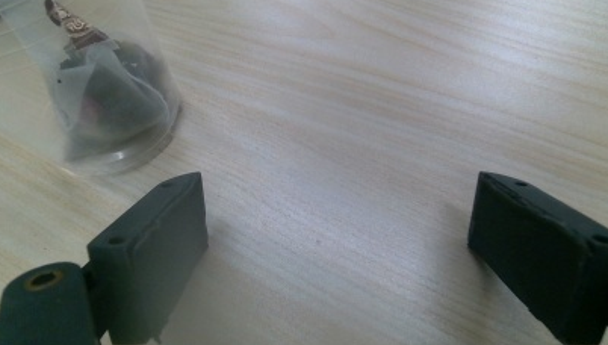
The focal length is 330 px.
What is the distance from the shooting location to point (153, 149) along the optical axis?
12.9 centimetres

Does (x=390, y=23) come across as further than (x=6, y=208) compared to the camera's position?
Yes

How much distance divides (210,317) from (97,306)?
0.147 feet

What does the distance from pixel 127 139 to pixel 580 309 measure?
0.463 ft

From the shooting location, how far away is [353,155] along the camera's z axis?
4.93 inches

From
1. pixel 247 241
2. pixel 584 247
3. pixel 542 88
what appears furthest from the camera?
pixel 542 88

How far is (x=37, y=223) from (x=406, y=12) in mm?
179

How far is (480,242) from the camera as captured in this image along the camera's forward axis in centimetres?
9.3

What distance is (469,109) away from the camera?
0.133m

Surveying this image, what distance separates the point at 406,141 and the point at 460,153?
0.021 meters

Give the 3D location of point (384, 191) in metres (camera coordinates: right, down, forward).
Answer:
(0.029, 0.007, 0.118)

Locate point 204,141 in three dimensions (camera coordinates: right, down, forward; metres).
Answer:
(-0.039, -0.012, 0.131)

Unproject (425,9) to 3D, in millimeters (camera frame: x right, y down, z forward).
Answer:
(60, -80, 159)

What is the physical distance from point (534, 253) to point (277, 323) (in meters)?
0.071

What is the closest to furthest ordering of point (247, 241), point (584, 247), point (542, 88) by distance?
point (584, 247)
point (247, 241)
point (542, 88)

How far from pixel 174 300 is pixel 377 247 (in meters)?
0.063

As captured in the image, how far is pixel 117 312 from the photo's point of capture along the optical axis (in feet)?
0.213

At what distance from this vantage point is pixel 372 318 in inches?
3.93

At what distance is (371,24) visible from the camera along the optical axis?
0.156 metres

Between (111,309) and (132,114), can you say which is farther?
(132,114)

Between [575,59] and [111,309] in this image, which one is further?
[575,59]

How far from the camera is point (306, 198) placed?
11.8 cm

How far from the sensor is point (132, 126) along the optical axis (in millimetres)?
123
